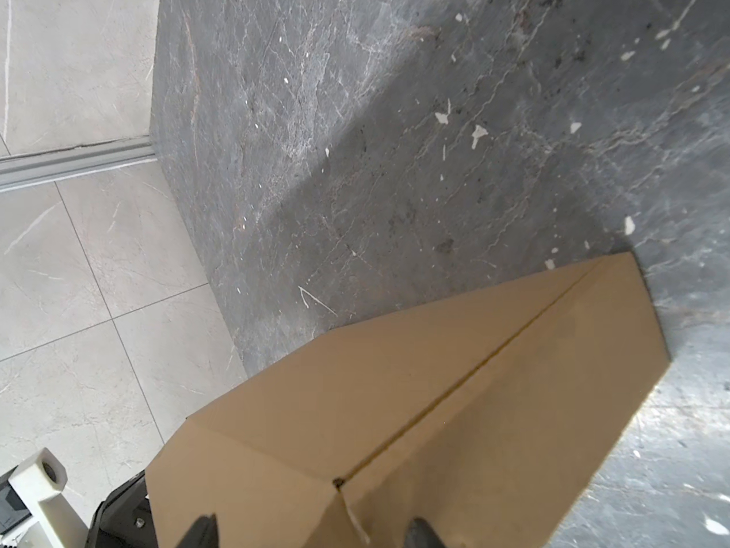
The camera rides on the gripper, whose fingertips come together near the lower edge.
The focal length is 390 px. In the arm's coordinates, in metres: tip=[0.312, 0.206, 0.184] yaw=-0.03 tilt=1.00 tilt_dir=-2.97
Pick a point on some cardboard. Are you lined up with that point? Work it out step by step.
Cardboard: at (453, 413)
Where the gripper would land, going straight down: (308, 536)
Gap right in the picture: about 0.000 m
Gap up in the picture: about 0.011 m
Picture right, in the arm's axes = (cos(yaw), sin(yaw)) = (cos(-0.03), sin(-0.03)) = (1.000, -0.030)
Picture up, in the arm's axes = (-sin(yaw), cos(yaw)) = (0.030, 1.000)
Move = gap right * picture right + gap up * picture up = 0.000 * (1.000, -0.030) + 0.011 * (0.030, 1.000) = (0.000, 0.011) m
Target = tip + move = (0.312, 0.206) + (0.000, 0.011) = (0.312, 0.217) m
Distance to move = sqrt(0.000^2 + 0.011^2) = 0.011 m
Lined up (within 0.02 m)? 0.011 < 0.02, so yes
